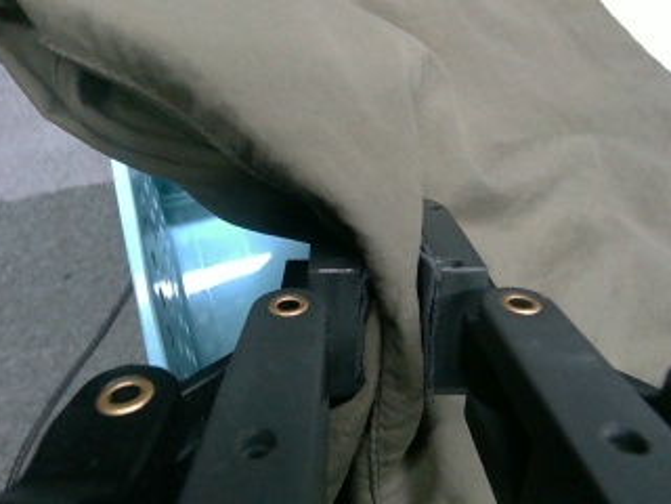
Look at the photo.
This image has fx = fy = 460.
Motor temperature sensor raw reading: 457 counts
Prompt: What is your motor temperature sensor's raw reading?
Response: The raw reading is 457 counts.

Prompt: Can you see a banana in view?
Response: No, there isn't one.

Prompt: Is the spot at x=342, y=381 at a shallower depth than the spot at x=212, y=332? Answer yes or no.
Response: Yes.

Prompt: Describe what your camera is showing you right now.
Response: Black gripper fingers are pinching a fold of olive-brown cloth, with a light blue plastic container and a grey floor behind it.

Prompt: Quick sanity check: the spot at x=1, y=99 more than 200 cm out from the camera? Answer yes or no.
Response: No.

Prompt: Please tell me the depth of the blue basket seen at x=204, y=276 as seen from the camera. Report lengths in centimetres. Reply in plain English.
Response: Close to 24.5 cm.

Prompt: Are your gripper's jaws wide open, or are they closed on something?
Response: My gripper is closed on a fold of fabric.

